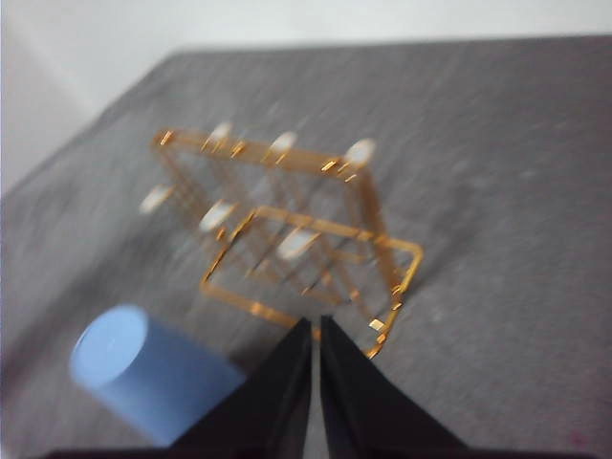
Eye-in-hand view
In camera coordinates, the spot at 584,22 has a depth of 0.581 metres.
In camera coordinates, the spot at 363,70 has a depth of 0.703 metres.
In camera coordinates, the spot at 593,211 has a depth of 0.412 metres.
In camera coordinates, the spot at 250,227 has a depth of 0.540 metres.
